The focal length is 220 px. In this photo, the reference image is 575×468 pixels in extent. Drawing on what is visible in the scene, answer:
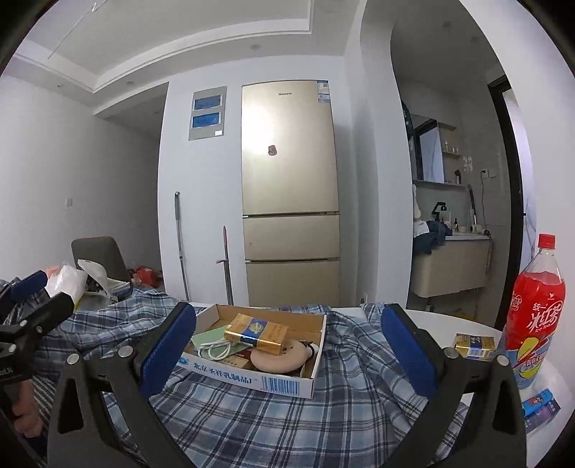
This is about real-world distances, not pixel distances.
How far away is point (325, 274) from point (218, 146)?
4.346 feet

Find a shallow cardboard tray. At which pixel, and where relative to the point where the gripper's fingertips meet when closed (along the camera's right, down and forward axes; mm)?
(251,377), offset (-47, 143, 117)

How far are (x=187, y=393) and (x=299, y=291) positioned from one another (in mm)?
1020

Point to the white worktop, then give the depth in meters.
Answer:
(449, 320), 0.383 meters

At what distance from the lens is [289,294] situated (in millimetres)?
1230

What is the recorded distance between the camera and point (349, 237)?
5.591ft

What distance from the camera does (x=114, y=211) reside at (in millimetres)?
2400

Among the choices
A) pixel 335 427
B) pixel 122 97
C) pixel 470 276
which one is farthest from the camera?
pixel 122 97

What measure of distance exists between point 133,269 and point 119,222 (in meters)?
0.739

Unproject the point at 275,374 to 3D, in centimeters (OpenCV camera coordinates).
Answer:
(-1.6, 18.0, 25.9)

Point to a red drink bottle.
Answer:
(535, 309)

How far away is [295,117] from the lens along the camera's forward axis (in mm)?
1113

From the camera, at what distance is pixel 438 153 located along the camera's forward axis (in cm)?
155.9

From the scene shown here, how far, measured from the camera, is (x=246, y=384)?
0.253 m

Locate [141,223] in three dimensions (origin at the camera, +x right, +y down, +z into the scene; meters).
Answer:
(-2.342, -0.270, 2.995)

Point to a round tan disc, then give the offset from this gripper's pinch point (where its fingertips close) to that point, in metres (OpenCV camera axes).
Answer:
[280,356], offset (-0.009, 0.126, 0.152)

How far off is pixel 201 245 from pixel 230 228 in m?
0.304

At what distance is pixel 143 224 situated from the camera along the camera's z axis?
10.015 feet

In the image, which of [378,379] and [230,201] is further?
[230,201]

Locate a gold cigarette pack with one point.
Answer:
(257, 332)

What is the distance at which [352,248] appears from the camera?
1.714 m

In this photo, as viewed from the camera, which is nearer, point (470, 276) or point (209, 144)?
point (470, 276)
